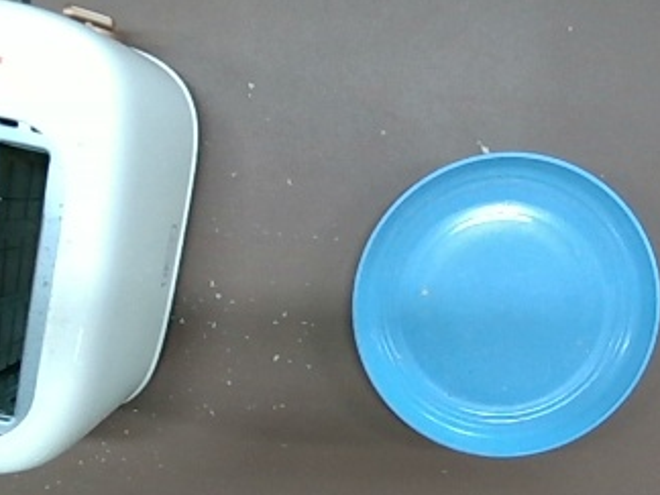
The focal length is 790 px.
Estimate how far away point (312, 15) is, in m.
0.496
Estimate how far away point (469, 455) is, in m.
0.550
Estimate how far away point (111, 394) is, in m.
0.424
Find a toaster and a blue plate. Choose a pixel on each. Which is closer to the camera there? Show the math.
Toaster: at (70, 129), depth: about 34.8 cm
Blue plate: at (508, 278), depth: about 52.1 cm
Comparison: 34.8 < 52.1
Answer: toaster
